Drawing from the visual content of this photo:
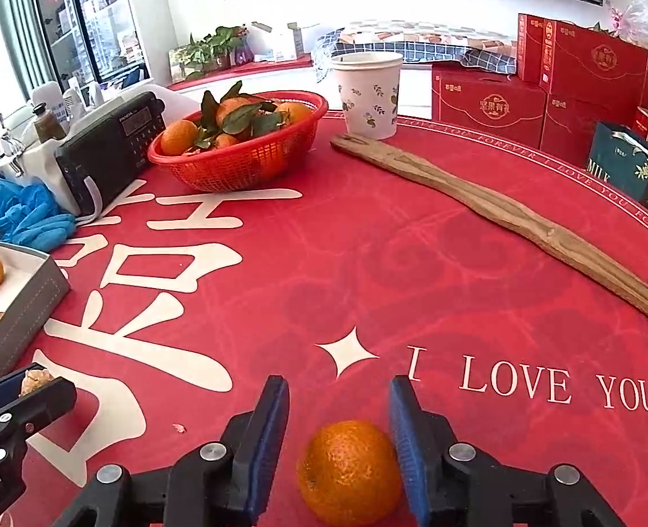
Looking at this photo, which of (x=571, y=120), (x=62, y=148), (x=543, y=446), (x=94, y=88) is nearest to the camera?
(x=543, y=446)

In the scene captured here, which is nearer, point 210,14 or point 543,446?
point 543,446

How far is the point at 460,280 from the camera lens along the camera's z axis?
0.186 m

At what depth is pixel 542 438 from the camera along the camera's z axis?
0.114 metres

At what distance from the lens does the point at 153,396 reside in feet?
0.512

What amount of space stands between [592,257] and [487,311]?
88 millimetres

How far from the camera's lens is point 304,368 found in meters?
0.159

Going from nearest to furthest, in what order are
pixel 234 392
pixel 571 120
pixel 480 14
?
pixel 234 392, pixel 571 120, pixel 480 14

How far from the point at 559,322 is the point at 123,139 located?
0.433 m

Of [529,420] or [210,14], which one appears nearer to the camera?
[529,420]

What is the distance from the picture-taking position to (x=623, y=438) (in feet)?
0.330

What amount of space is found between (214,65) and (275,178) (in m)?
1.798

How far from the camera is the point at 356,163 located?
0.304 meters

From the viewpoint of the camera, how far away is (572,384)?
0.128 m

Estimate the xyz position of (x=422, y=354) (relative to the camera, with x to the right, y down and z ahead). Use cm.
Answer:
(4.6, 4.2, 15.5)

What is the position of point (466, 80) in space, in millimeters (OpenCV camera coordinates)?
(494, -664, 1066)

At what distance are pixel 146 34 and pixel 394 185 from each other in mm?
2051

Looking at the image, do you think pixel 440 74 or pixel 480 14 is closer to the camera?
pixel 440 74

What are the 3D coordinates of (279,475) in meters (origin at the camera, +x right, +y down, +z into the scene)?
(-0.019, 0.084, 0.122)

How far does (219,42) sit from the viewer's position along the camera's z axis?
1.549m

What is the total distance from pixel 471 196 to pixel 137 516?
0.253 meters

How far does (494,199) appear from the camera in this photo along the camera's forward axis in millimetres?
226

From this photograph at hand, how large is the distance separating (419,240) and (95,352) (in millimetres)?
218
